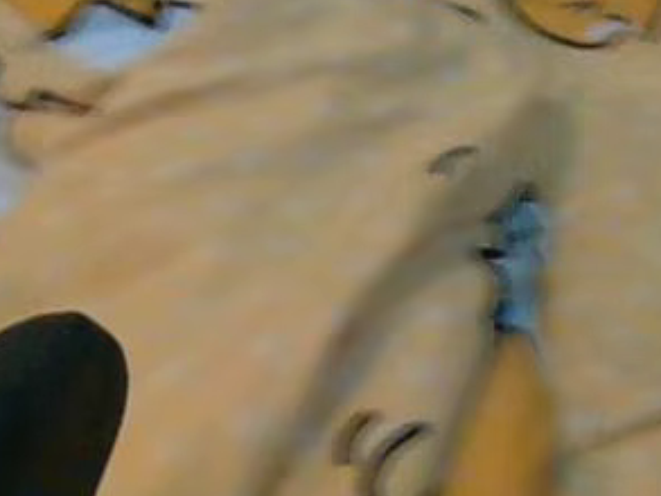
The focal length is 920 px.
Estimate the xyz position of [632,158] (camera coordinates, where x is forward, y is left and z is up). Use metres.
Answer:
(0.415, -0.136, 0.039)

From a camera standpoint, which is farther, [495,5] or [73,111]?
[495,5]

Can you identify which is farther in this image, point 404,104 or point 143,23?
point 143,23

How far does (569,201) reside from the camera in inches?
15.67

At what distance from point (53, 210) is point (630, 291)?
0.23 m

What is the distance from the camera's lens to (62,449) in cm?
8.5

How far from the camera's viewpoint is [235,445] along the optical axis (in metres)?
0.26

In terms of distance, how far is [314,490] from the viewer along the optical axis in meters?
0.25

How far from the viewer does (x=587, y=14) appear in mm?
528

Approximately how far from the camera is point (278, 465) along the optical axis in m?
0.26

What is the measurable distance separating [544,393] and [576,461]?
2.4 centimetres

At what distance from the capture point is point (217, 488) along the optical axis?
0.835ft

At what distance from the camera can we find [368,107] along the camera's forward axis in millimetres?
382

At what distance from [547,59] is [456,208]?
0.19 m

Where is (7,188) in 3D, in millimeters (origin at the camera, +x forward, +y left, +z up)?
(497, 173, 31)

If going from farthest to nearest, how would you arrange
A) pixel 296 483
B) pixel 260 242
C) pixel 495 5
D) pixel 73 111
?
pixel 495 5, pixel 73 111, pixel 260 242, pixel 296 483

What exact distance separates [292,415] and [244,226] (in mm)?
99

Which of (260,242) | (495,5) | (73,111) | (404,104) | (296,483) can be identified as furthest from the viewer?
(495,5)

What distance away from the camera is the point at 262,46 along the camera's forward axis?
0.41m

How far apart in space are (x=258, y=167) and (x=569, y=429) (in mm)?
155

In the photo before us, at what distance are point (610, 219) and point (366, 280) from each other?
139 millimetres

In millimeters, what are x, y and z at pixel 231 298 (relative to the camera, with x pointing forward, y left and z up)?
(313, 34, -18)

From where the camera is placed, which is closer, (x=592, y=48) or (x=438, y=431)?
(x=438, y=431)
